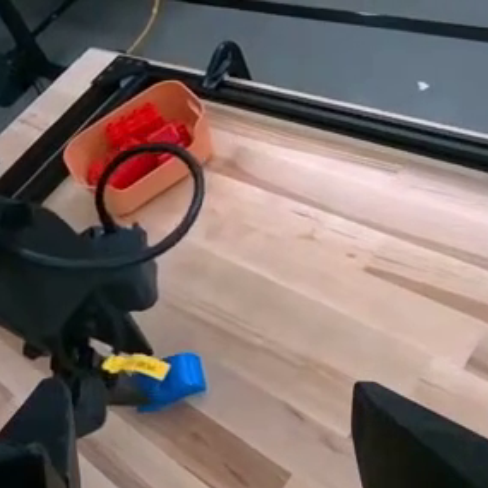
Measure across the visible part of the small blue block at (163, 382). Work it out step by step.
Actual size ~ 5.1 cm
Edges: (143, 392), (201, 367)
Size in the image = sqrt((201 - 143)**2 + (392 - 367)**2) = 63 px
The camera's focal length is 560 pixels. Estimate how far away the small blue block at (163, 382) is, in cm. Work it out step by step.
Distance = focal length * actual size / size in the image = 560 * 5.1 / 63 = 45.3 cm
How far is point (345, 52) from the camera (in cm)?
208.0
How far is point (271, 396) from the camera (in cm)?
45.0
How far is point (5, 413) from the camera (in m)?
0.526
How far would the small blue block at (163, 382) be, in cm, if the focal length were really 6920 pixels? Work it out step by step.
Distance = focal length * actual size / size in the image = 6920 * 5.1 / 63 = 560.2 cm
